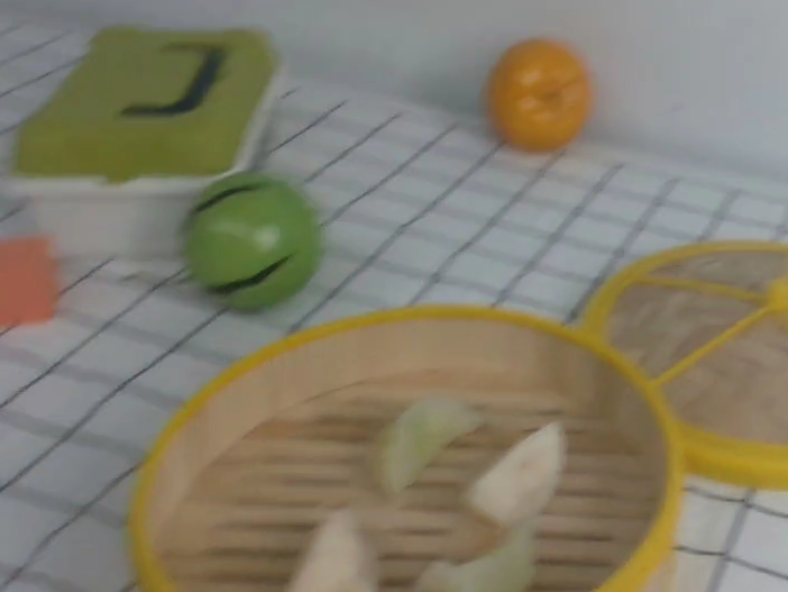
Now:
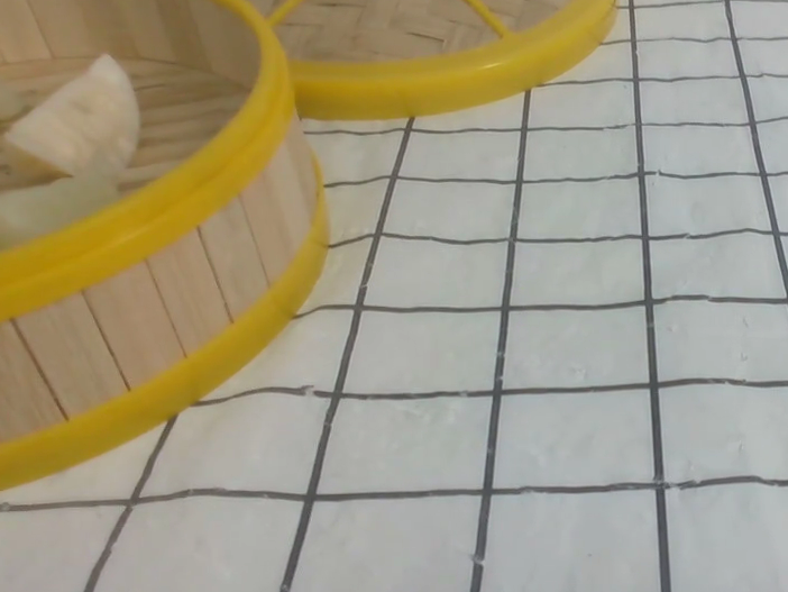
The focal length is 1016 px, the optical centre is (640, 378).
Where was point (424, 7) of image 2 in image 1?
[787, 395]
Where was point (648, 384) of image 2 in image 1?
out of view
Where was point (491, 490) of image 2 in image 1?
out of view
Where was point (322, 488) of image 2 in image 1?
out of view
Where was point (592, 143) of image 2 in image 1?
out of view
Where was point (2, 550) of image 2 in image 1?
out of view
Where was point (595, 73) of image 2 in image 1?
out of view
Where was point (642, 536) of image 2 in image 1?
out of view
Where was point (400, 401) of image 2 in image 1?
out of view
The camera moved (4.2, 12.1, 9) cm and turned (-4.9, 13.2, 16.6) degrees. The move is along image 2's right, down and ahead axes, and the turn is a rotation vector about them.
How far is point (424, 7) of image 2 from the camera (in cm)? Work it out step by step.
Same point in image 1: (787, 395)
Lens distortion: small
Corrected for the turn = (787, 395) rotated by (4.9, -13.2, -16.6) degrees = (541, 300)
Disparity in y = 300 - 7 = 293 px
Pixels from centre = 300 - 378 = -78 px
Depth = (focal length · move down - pixels from centre · move ahead) / disparity = (1016 · 12.1 - (-78) · 9) / 293 = (12293.6 - (-702)) / 293 = 12995.6 / 293 = 44.4 cm
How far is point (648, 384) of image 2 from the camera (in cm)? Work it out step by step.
Same point in image 1: out of view, so can't triangulate
Depth by eye ≈ 31.0 cm
